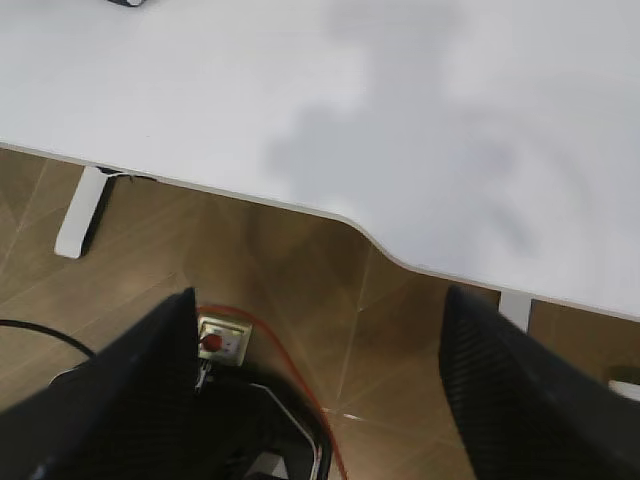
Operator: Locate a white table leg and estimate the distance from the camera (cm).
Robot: x=81, y=210, 126.0 centimeters
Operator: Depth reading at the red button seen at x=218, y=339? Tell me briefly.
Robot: From the lens, the red button seen at x=218, y=339 is about 112.7 centimeters away.
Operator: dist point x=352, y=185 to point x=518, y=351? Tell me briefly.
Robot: Taking depth into account, point x=352, y=185 and point x=518, y=351 are 26.9 centimeters apart.
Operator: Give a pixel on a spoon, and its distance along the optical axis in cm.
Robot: I can't answer that: there isn't a spoon in the photo.
